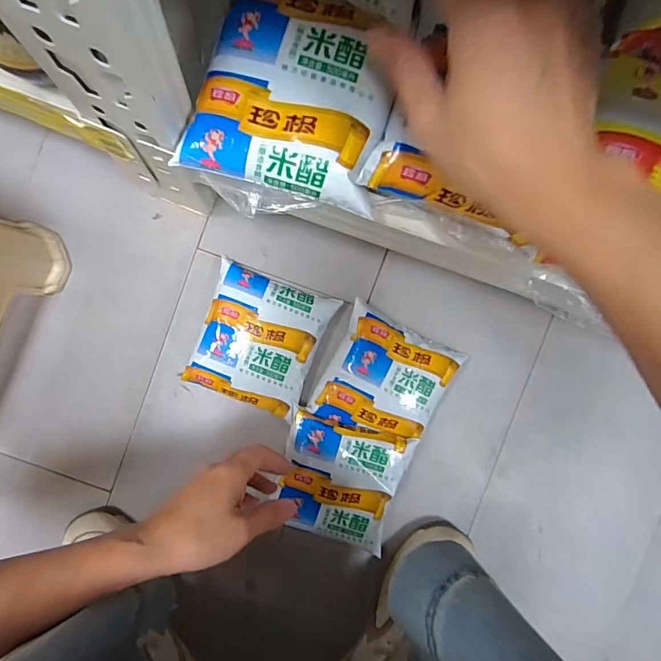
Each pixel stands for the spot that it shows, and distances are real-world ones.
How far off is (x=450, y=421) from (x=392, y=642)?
23.5 centimetres

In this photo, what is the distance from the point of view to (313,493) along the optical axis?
47.6 centimetres

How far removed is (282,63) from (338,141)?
6.2 centimetres

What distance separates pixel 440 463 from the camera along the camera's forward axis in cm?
53.7

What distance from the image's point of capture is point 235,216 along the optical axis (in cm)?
48.4

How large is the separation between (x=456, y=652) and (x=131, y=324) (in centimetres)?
42.0

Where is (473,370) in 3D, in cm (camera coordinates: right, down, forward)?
(15.7, 4.6, 53.9)

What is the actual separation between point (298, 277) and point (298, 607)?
14.65 inches

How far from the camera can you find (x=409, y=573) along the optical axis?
14.21 inches

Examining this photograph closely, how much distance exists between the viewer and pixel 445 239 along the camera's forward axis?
334 millimetres

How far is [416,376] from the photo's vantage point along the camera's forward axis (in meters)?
0.493

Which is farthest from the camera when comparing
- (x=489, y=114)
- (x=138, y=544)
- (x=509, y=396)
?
(x=509, y=396)

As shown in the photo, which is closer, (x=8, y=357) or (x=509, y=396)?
(x=8, y=357)

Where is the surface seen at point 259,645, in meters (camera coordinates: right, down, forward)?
(-0.080, 0.345, 0.472)

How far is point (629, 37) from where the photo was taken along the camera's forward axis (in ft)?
0.988

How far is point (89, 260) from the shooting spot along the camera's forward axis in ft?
1.536

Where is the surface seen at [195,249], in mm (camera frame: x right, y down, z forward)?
(-155, -91, 485)

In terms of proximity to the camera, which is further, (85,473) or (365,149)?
(85,473)

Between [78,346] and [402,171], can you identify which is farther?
[78,346]

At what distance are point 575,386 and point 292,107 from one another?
0.444 m

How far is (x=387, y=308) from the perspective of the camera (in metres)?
0.523

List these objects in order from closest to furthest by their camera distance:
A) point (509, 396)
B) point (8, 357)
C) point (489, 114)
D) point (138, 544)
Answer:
point (489, 114) < point (138, 544) < point (8, 357) < point (509, 396)

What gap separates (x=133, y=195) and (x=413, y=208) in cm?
31.7
